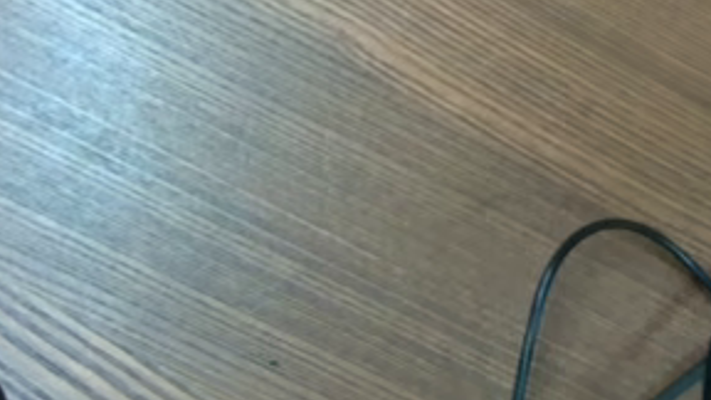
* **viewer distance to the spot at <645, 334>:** 26.9 cm
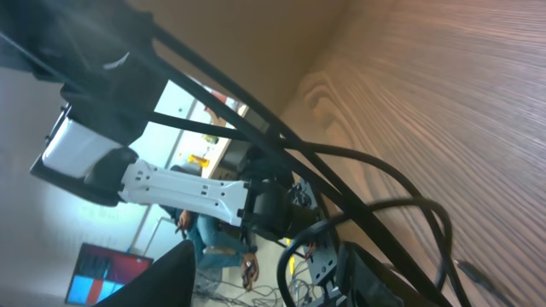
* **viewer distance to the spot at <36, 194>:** 259.6 cm
